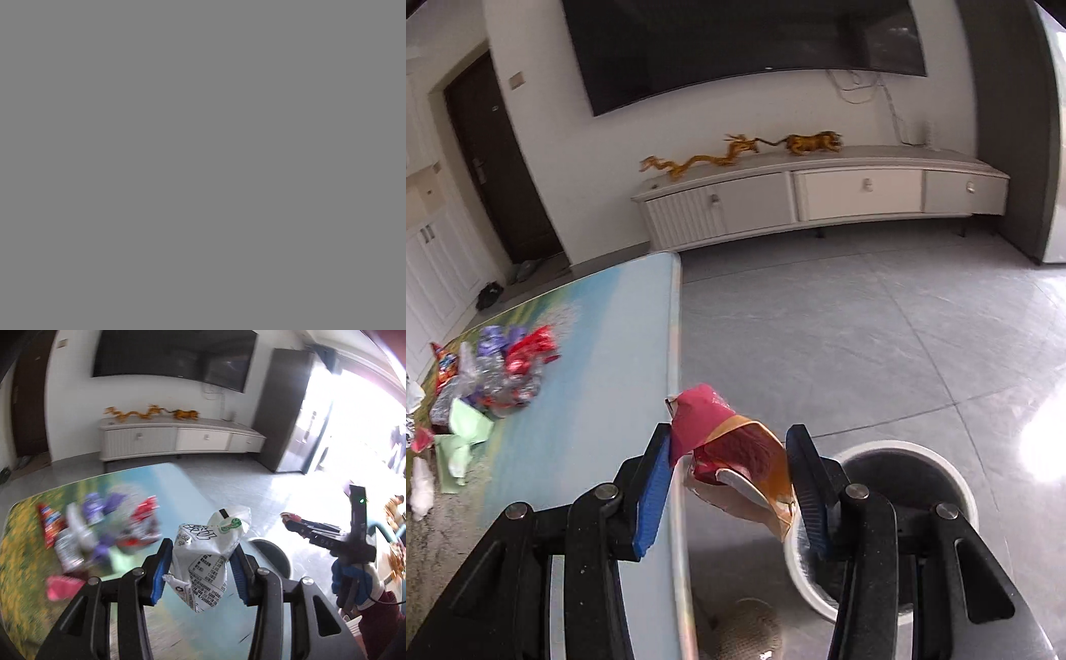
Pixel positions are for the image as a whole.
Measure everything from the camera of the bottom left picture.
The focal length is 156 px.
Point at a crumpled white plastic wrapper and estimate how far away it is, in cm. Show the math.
Position in the image: (208, 558)
Endpoints: (174, 542), (228, 562)
Size in the image = √((228 − 174)² + (562 − 542)²) = 58 px
Real size ≈ 4.2 cm
Depth = focal length × real size / size in the image = 156 × 4.2 / 58 = 11.3 cm
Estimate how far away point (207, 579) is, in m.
0.11
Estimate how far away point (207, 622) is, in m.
0.17
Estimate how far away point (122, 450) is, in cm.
108.5
